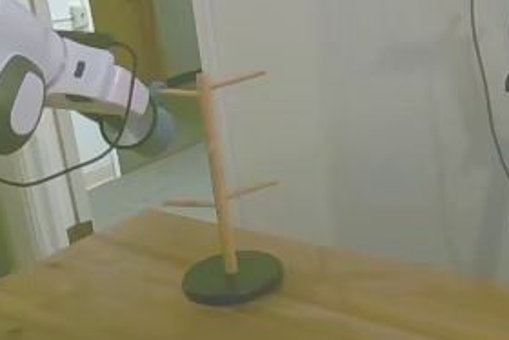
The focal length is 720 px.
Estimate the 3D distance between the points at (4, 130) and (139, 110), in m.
0.204
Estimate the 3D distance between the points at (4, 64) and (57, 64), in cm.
9.1
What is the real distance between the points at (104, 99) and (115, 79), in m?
0.029
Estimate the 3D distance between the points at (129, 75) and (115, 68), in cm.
2.1
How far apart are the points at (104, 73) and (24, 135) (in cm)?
13.4
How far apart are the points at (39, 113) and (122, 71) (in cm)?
13.4
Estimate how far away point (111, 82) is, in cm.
88.3
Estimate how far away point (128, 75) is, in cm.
89.8
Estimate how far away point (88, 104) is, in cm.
93.8
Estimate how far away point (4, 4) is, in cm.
76.8
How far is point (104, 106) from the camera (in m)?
0.930
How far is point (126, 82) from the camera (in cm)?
89.5
